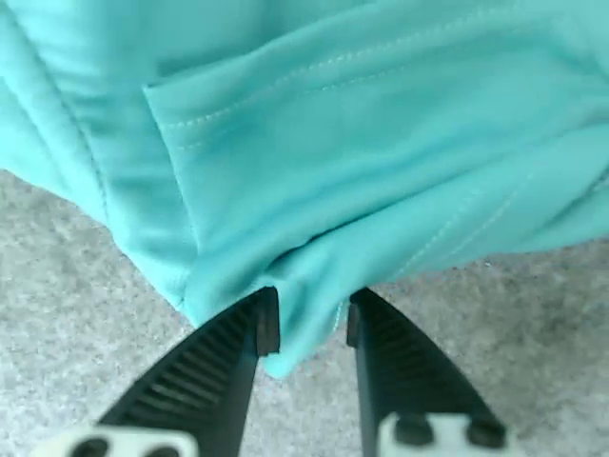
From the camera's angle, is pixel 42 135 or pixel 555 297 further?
pixel 555 297

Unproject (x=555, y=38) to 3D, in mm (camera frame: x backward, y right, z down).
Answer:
(-111, 65, -49)

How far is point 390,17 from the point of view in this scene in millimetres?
103

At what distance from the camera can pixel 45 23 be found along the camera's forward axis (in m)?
0.083

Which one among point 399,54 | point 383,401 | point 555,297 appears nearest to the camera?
point 383,401

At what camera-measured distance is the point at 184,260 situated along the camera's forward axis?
124mm

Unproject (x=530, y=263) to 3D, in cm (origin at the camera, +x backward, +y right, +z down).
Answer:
(-14.8, 7.8, 1.1)

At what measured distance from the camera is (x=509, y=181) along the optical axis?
0.372ft

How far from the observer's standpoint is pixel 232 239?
123 millimetres

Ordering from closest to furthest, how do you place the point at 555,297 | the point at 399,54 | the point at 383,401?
the point at 383,401
the point at 399,54
the point at 555,297

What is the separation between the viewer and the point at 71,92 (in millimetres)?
90

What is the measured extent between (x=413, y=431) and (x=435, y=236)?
5.7cm

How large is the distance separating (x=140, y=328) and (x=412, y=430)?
0.112 m

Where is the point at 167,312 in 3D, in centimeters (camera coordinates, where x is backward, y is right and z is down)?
(-15.3, -4.8, 2.9)

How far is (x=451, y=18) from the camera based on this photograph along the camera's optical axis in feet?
0.348

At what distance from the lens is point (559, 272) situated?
0.150 m

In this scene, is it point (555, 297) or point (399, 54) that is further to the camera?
point (555, 297)

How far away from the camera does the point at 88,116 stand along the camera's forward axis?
9.4cm

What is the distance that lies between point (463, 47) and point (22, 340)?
0.570 ft

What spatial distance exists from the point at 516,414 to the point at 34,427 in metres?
0.198

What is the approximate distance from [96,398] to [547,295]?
0.174m

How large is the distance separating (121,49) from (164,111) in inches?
0.64
